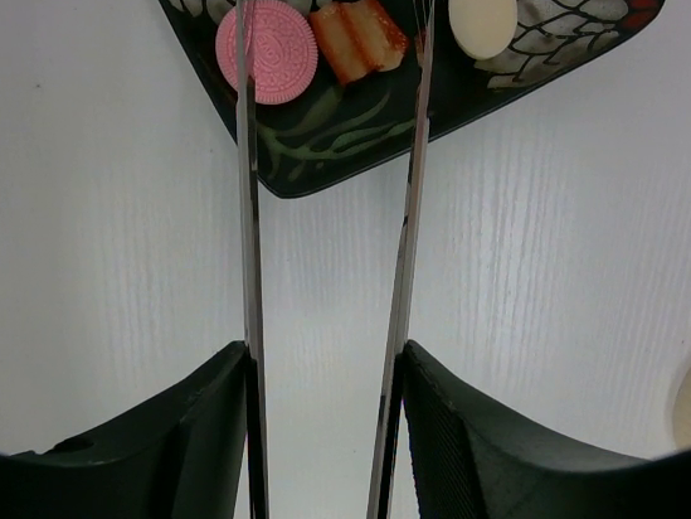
Operator: Which side should the gripper move toward to decrease its distance from the pink disc?
Robot: left
Operator: Which direction should the gripper move sideways to give the food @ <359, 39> a wide berth?
Robot: left
Operator: Would the fingertips move past the dark floral plate @ <331, 134> with the gripper advancing 0.21 metres? Yes or no?
Robot: yes
